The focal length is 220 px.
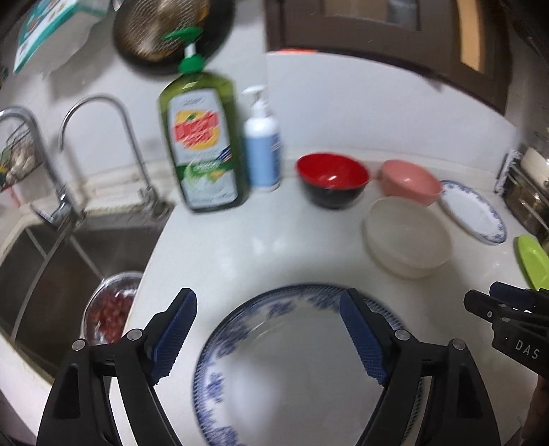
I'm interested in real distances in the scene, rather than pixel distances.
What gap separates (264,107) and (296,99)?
0.257 ft

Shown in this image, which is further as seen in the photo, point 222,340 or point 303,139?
point 303,139

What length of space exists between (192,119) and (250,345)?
0.27m

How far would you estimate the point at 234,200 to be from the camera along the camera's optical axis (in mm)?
350

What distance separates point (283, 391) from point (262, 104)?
0.37 m

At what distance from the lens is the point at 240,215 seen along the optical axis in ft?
1.14

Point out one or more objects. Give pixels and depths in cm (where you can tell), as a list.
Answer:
- large blue-patterned plate (289, 375): 16.6 cm
- white tabletop (256, 250): 28.9 cm
- sink (58, 261)

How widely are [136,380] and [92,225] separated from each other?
500mm

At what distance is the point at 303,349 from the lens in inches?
7.23

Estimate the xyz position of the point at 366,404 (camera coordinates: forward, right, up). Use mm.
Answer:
(136, 88, -166)

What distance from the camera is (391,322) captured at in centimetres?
18.2

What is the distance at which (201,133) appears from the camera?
0.26 metres

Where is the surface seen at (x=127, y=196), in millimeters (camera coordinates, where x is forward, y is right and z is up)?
(420, -338, 65)

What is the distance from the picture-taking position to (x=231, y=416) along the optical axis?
0.442 ft

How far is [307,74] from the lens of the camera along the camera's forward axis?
0.31m

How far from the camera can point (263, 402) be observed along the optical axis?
0.15 meters

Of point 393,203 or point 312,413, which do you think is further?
point 393,203
